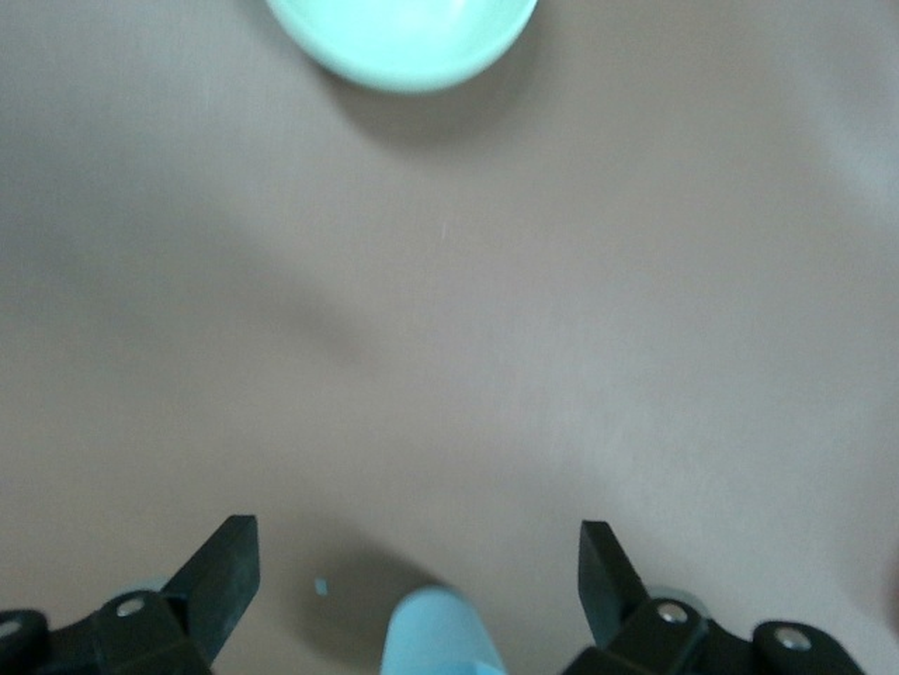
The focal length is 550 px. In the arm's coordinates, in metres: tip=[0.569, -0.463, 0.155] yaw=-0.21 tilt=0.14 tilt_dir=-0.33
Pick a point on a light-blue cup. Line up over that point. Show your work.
Light-blue cup: pixel (438, 636)
Where the gripper would land: (398, 421)
Offset right in the image ≈ 0.016 m
Offset up in the image ≈ -0.105 m
Image right, in the arm's axes = (cos(yaw), sin(yaw)) = (cos(-0.21), sin(-0.21)) = (0.978, -0.208)
Image up, in the arm's axes = (-sin(yaw), cos(yaw)) = (0.208, 0.978)
Move = offset right * image right + offset up * image up = 0.016 * (0.978, -0.208) + (-0.105) * (0.208, 0.978) = (-0.006, -0.106) m
New position = tip + move = (0.569, -0.463) + (-0.006, -0.106) = (0.563, -0.569) m
Length of the move = sqrt((-0.006)^2 + (-0.106)^2) = 0.106 m
Lined up to begin with (within 0.02 m)? 0.106 >= 0.02, so no
